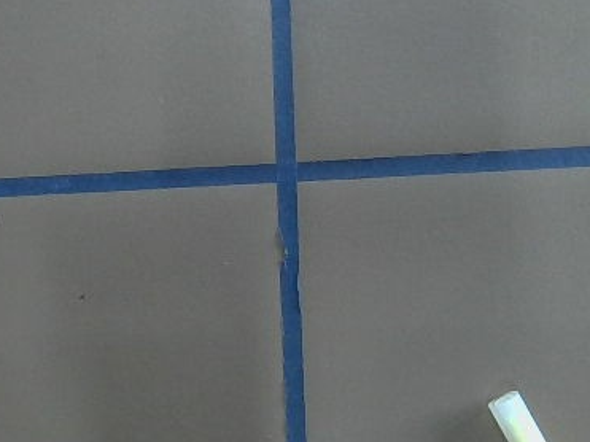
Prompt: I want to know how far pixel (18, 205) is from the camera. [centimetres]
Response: 38.4

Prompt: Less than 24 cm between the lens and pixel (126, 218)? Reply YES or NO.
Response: NO

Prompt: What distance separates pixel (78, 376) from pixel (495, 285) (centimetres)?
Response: 21.6

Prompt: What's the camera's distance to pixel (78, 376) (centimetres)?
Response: 37.6

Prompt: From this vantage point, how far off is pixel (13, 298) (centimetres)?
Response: 38.1

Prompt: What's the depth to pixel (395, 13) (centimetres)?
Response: 38.0

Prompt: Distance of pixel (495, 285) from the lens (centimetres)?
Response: 36.9

